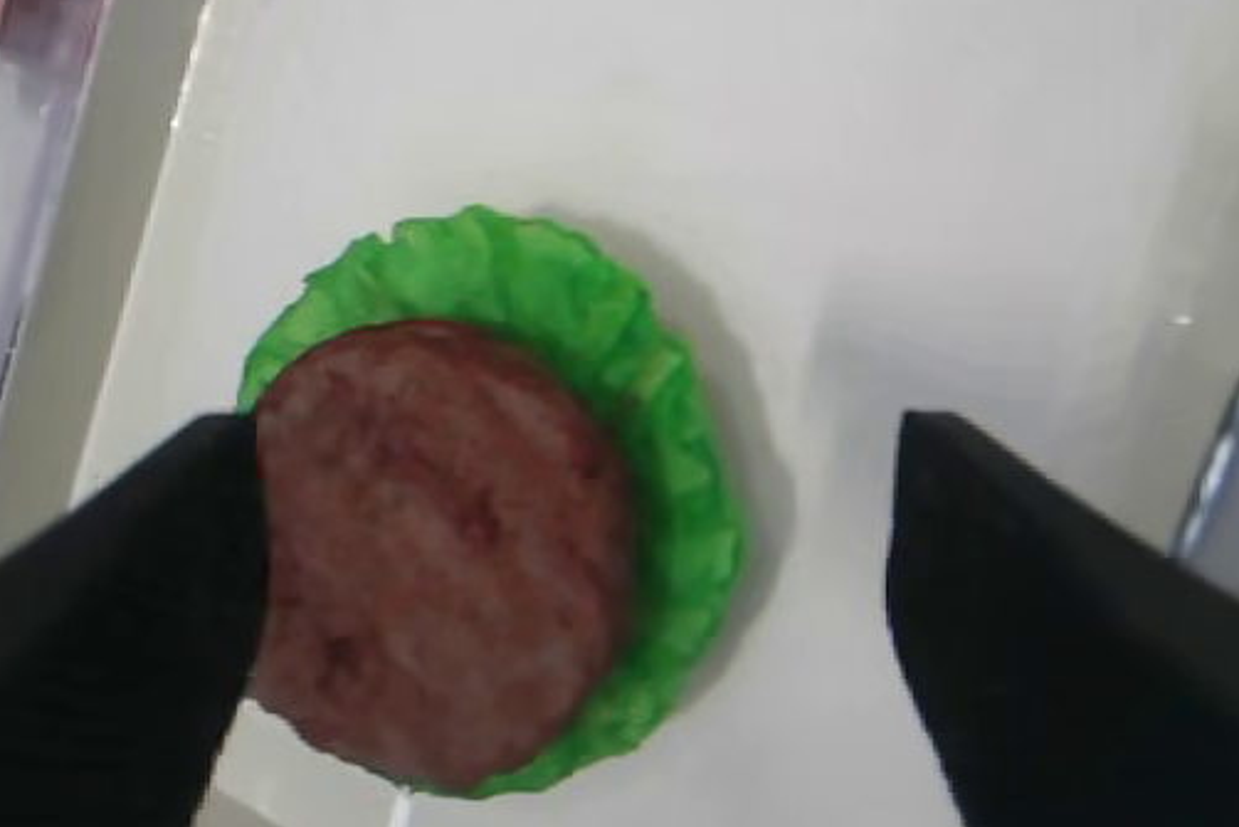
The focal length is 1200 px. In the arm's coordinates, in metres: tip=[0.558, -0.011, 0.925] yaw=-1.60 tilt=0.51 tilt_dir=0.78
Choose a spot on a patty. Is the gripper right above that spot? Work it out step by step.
Patty: pixel (443, 541)
Spot straight below the gripper: (817, 346)
Gap right in the image: about -0.056 m
Gap up in the image: about -0.032 m
Image right, in the arm's axes = (cos(yaw), sin(yaw)) = (cos(-1.60), sin(-1.60)) = (-0.029, -1.000)
Image up, in the arm's axes = (-sin(yaw), cos(yaw)) = (1.000, -0.029)
Move = gap right * image right + gap up * image up = -0.056 * (-0.029, -1.000) + (-0.032) * (1.000, -0.029) = (-0.030, 0.057) m
New position = tip + move = (0.558, -0.011) + (-0.030, 0.057) = (0.528, 0.046) m
Length of the move = sqrt((-0.030)^2 + 0.057^2) = 0.064 m
Lined up (within 0.02 m)? 0.064 >= 0.02, so no
